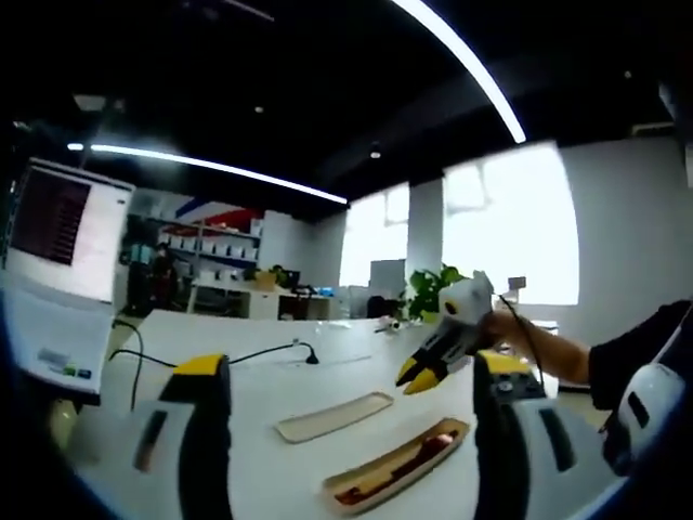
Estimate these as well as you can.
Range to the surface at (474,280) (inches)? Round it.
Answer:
11
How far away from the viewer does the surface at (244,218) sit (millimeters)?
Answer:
4728
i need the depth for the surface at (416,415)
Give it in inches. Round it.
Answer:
13
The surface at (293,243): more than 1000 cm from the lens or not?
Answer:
Nope.
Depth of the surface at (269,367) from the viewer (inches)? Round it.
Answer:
19
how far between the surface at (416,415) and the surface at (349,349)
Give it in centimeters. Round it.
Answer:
44
